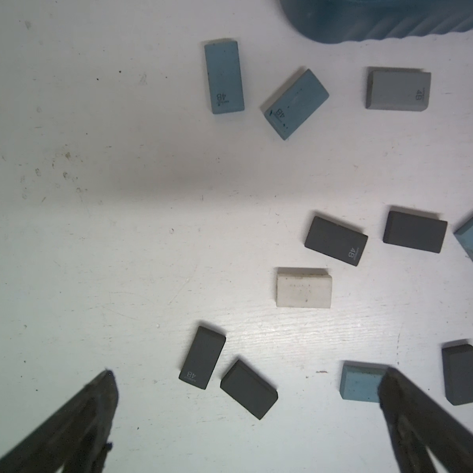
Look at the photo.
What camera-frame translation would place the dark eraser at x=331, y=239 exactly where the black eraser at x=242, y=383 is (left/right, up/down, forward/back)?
0.071 m left, 0.113 m down, 0.011 m forward
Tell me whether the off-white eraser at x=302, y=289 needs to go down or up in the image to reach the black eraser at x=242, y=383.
Down
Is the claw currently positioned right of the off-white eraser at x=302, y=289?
No
